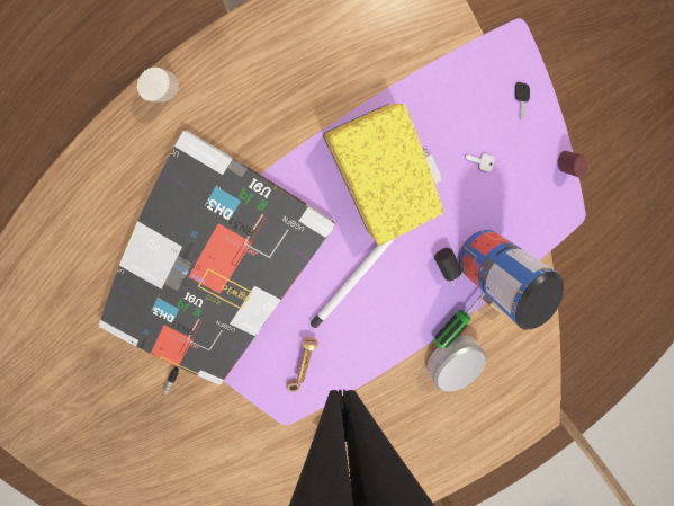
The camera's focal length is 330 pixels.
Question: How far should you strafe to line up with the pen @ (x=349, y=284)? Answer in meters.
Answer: right 0.023 m

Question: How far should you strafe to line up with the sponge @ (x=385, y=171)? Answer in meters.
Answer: right 0.049 m

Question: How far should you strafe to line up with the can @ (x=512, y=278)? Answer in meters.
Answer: right 0.176 m

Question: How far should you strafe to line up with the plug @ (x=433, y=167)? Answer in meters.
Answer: right 0.109 m

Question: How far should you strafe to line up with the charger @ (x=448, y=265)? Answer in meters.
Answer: right 0.135 m

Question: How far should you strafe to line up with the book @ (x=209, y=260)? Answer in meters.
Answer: left 0.118 m

